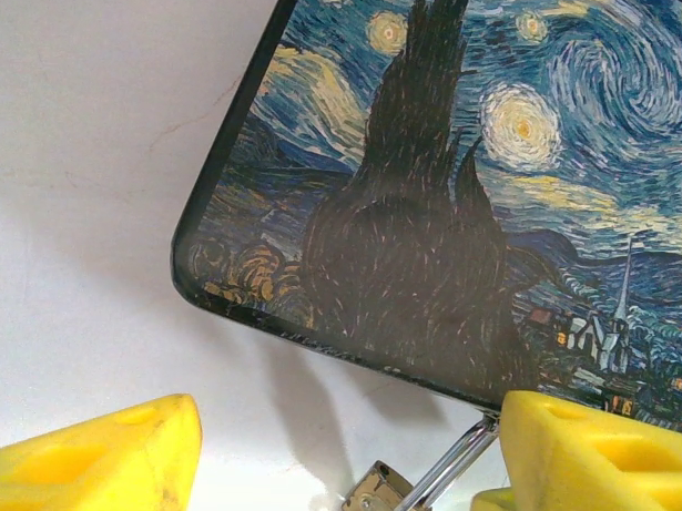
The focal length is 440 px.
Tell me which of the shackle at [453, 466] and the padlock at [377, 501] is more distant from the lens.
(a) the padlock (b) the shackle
(a) the padlock

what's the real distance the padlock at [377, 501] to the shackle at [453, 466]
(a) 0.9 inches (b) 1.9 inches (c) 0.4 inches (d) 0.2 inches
(b) 1.9 inches

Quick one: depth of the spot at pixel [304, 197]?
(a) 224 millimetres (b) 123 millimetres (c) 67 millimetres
(b) 123 millimetres

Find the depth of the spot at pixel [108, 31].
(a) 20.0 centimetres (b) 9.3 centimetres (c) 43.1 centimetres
(a) 20.0 centimetres

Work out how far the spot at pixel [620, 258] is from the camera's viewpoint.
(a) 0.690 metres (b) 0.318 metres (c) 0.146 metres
(c) 0.146 metres

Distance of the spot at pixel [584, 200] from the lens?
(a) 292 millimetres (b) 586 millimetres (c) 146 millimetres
(c) 146 millimetres

